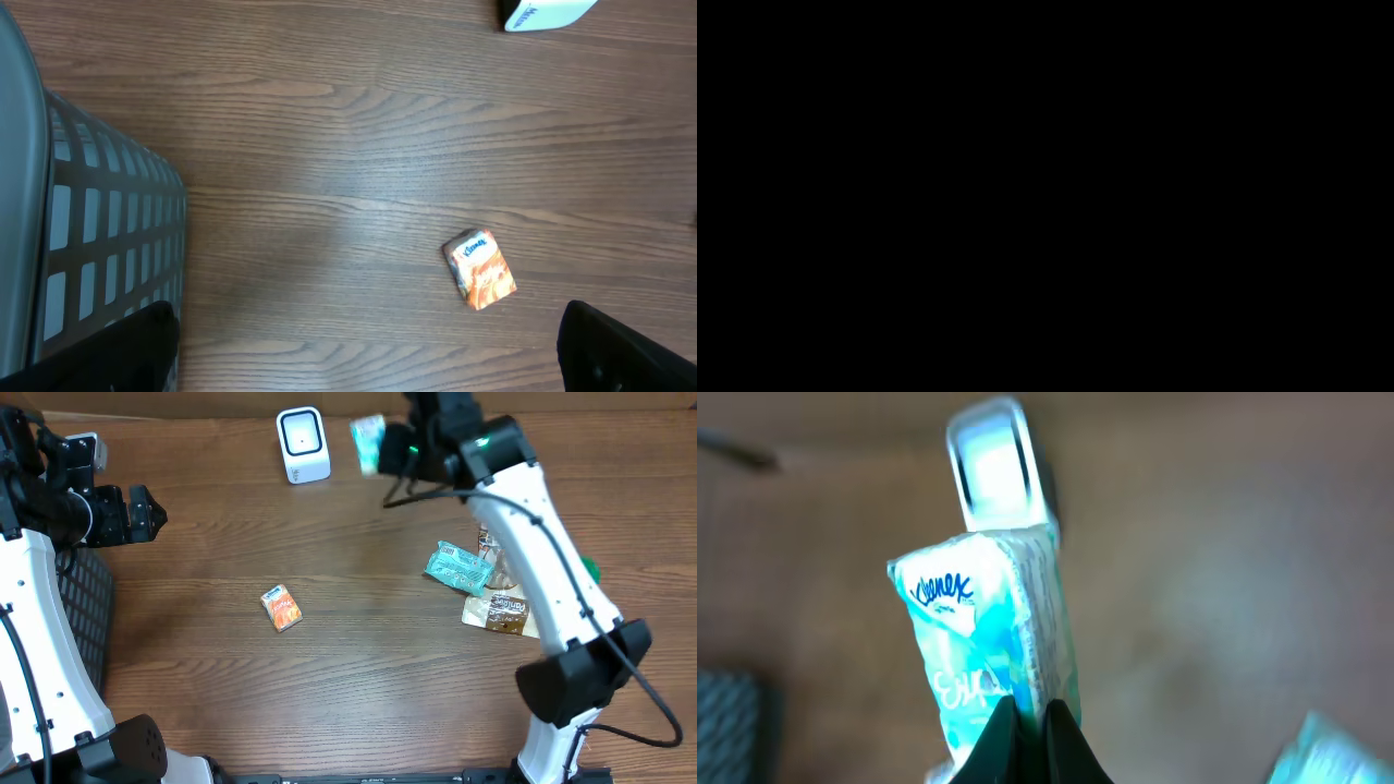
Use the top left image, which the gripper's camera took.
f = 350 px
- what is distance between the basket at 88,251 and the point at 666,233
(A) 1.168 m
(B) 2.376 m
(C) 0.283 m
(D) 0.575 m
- D
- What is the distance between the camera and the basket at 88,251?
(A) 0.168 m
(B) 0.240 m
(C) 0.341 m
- A
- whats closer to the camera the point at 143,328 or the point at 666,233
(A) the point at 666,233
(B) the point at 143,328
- B
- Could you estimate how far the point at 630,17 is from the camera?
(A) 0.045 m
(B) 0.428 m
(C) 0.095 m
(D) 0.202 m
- B
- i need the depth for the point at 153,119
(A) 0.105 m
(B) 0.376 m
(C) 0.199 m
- B
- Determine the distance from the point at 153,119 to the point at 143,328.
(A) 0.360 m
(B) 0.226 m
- A
